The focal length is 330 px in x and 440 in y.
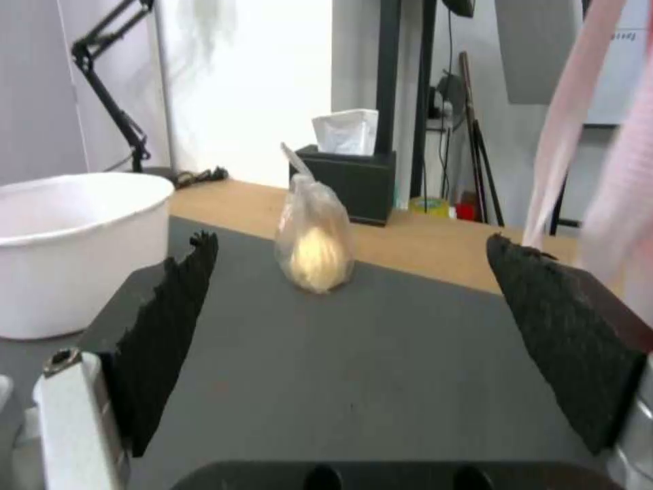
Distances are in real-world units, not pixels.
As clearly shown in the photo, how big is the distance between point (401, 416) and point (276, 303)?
0.195 m

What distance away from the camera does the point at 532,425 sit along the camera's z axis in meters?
0.273

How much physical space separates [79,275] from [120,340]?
1.046 feet

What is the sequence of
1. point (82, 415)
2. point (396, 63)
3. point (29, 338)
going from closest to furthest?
point (82, 415) < point (29, 338) < point (396, 63)

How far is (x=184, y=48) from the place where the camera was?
3.051ft

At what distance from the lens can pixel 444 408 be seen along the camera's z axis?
0.948 ft

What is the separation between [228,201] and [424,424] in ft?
2.004

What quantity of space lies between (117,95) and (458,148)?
2.296 m

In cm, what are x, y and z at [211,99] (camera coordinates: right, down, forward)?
(-32.3, -30.0, 92.4)

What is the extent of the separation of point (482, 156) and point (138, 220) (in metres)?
2.639

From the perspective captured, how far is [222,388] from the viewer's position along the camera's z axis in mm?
306

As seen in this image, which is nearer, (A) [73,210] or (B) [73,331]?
(B) [73,331]

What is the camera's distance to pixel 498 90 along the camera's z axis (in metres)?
2.467

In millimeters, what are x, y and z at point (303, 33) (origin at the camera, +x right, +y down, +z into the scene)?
(-53, -359, 758)

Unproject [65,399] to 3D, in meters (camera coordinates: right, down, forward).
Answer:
(-0.049, 0.022, 0.062)

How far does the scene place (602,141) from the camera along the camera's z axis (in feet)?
7.605

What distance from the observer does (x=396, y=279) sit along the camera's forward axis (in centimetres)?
47.3

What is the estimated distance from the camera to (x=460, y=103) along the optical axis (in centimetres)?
238.2

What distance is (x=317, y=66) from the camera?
2.501ft

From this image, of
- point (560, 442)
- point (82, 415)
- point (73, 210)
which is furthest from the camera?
point (73, 210)

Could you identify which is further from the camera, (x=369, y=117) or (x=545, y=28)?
(x=545, y=28)

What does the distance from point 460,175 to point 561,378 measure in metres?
2.770

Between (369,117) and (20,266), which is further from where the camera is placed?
(369,117)
